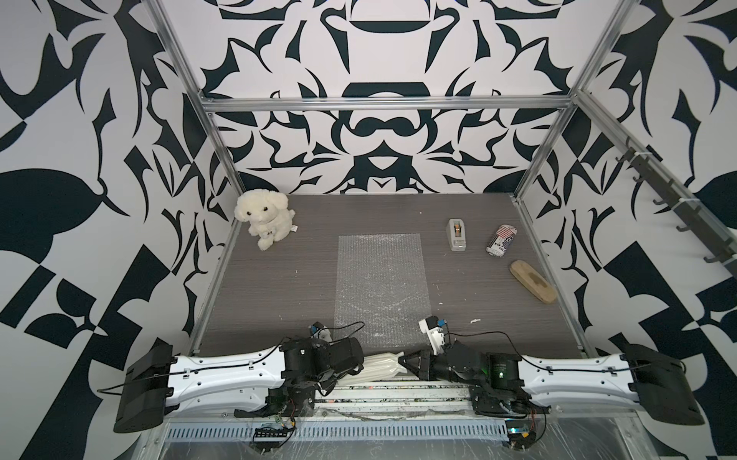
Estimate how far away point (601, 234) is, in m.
0.86
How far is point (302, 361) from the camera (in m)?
0.55
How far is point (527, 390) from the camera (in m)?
0.57
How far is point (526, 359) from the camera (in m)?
0.59
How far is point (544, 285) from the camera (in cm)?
93.3
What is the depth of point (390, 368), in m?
0.74
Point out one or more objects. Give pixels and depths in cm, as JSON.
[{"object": "grey tape dispenser", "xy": [456, 229], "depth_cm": 105.5}, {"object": "white plush dog toy", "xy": [271, 219], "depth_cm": 98.9}]
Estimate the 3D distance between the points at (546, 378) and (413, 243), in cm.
58.8
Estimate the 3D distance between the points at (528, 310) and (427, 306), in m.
0.32
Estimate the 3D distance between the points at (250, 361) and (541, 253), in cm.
105.8
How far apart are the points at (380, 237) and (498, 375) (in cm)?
59.0
